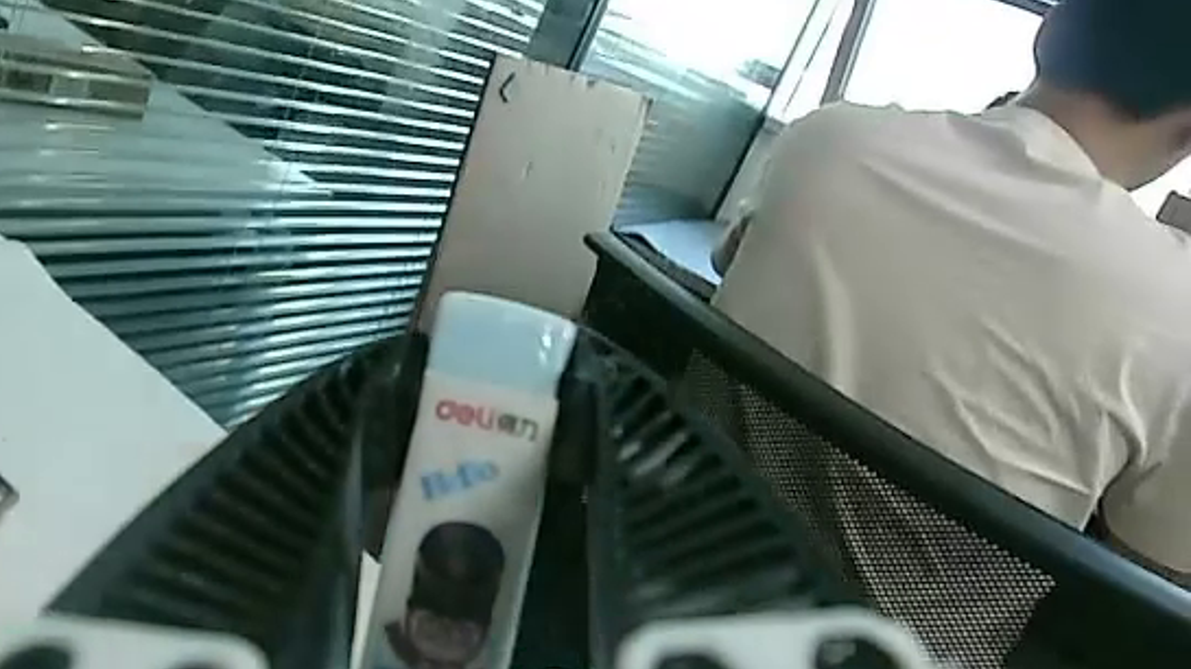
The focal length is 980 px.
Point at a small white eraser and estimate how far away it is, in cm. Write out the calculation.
Pixel: (475, 484)
Opposite edges: (395, 502), (536, 531)
Apparent size = √((536 - 395)² + (531 - 502)²) = 144 px
Actual size ≈ 1.8 cm
Distance = focal length × actual size / apparent size = 980 × 1.8 / 144 = 12.2 cm
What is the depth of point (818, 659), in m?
0.076
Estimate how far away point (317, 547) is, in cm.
9.5
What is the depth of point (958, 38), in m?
2.199
